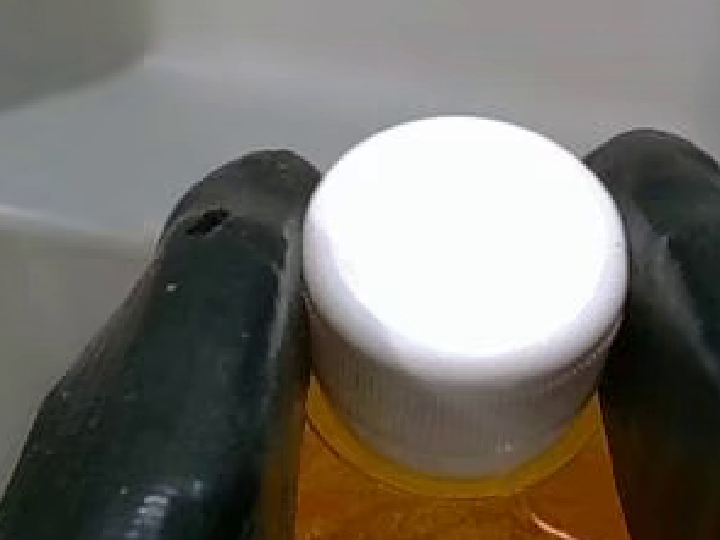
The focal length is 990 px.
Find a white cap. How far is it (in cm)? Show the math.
Pixel: (462, 240)
Endpoints: (451, 119), (486, 474)
Apparent size = sqrt((486 - 451)^2 + (474 - 119)^2) = 357 px
Actual size ≈ 3.0 cm
Depth = focal length * actual size / apparent size = 990 * 3.0 / 357 = 8.3 cm
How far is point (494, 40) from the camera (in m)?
0.241
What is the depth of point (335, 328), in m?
0.076
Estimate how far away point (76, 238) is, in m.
0.236
